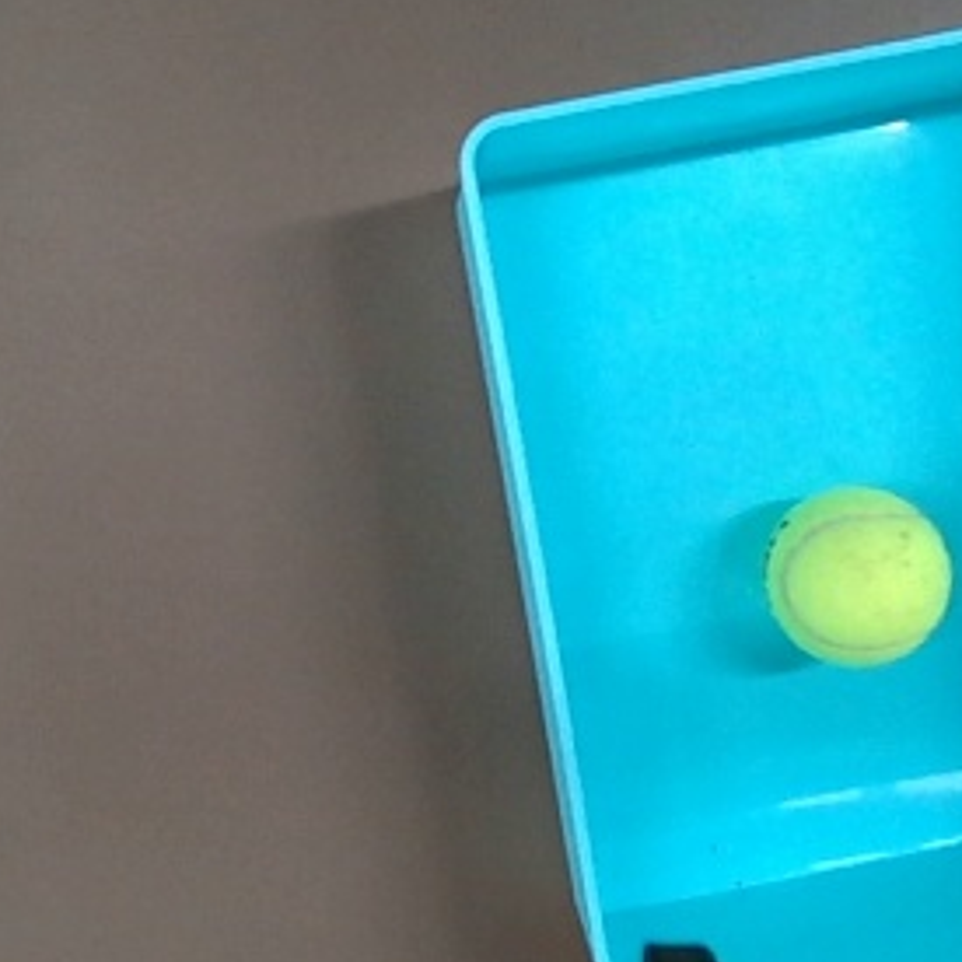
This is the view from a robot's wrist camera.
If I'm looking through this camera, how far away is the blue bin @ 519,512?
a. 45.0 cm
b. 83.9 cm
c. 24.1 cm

a.

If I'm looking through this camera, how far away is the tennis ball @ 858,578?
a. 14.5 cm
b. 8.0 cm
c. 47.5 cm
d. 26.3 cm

c.

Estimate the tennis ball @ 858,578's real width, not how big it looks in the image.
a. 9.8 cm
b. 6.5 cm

b.

